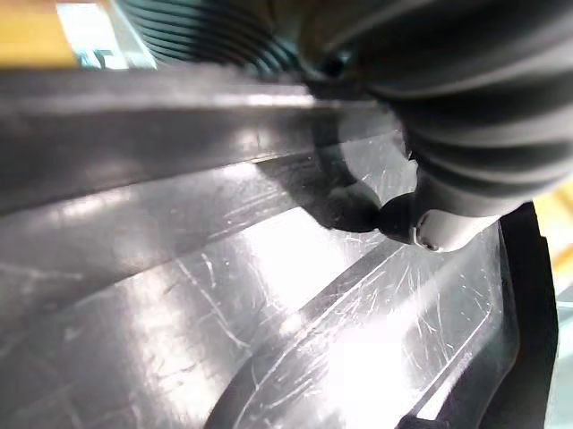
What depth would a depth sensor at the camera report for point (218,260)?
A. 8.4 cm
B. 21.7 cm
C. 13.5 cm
A. 8.4 cm
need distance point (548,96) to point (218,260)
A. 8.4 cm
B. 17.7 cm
A. 8.4 cm
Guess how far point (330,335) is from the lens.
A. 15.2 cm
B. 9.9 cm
B. 9.9 cm
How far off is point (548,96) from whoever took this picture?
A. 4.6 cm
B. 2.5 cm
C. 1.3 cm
A. 4.6 cm
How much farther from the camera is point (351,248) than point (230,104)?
2.8 cm.
